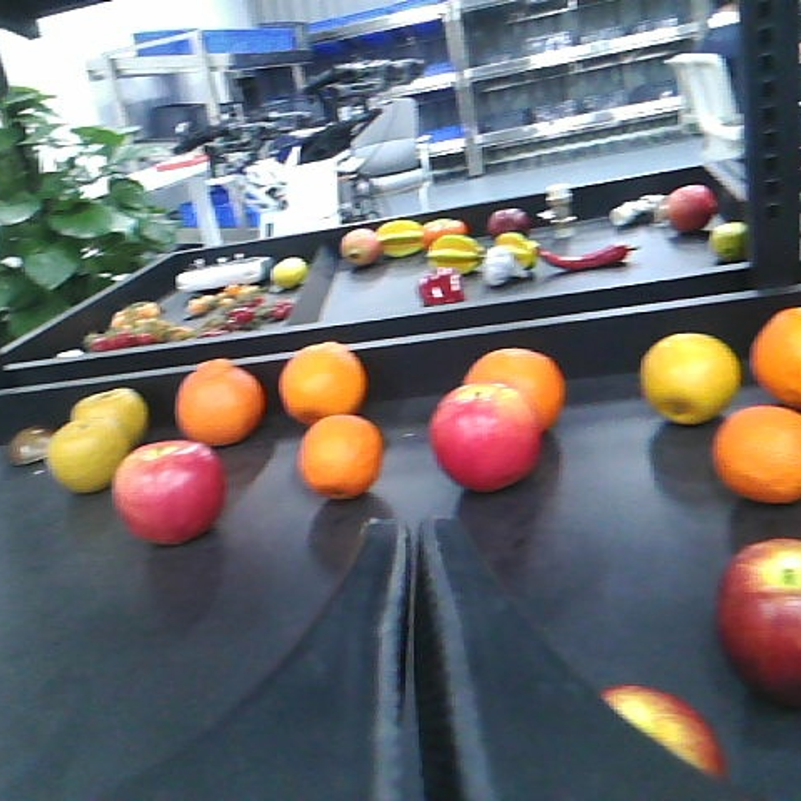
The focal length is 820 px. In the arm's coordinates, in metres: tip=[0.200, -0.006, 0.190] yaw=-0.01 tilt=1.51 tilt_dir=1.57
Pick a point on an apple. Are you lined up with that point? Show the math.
Apple: at (795, 604)
Spot straight below the gripper: below the image
Error right in the image ≈ 0.169 m
Error up in the image ≈ 0.231 m
Image right, in the arm's axes = (cos(yaw), sin(yaw)) = (cos(-0.01), sin(-0.01)) = (1.000, -0.010)
Image up, in the arm's axes = (-sin(yaw), cos(yaw)) = (0.010, 1.000)
Move = error right × image right + error up × image up = 0.169 × (1.000, -0.010) + 0.231 × (0.010, 1.000) = (0.171, 0.229) m
New position = tip + move = (0.200, -0.006) + (0.171, 0.229) = (0.371, 0.223) m
Distance to move = √(0.171² + 0.229²) = 0.286 m
Lined up (within 0.02 m)? 0.286 ≥ 0.02, so no
